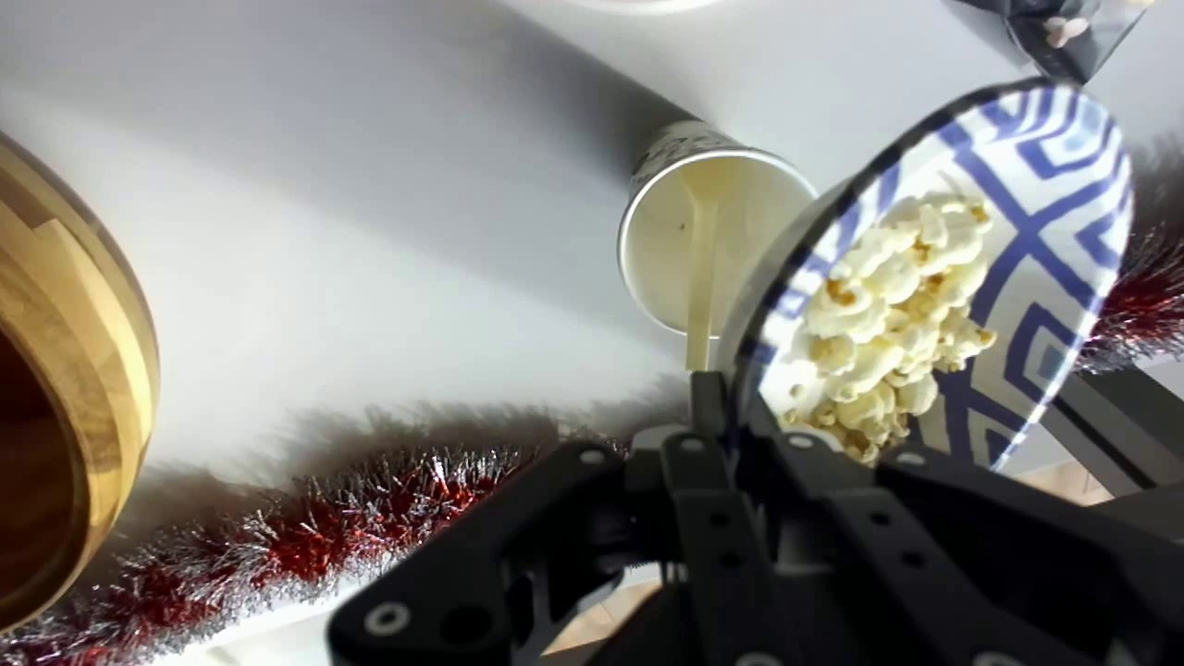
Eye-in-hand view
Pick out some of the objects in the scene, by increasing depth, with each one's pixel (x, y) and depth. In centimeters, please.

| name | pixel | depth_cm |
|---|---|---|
| popcorn | [894, 312] | 18.2 |
| wooden bowl | [80, 367] | 28.8 |
| paper cup | [737, 205] | 33.8 |
| red and silver tinsel garland | [192, 582] | 46.2 |

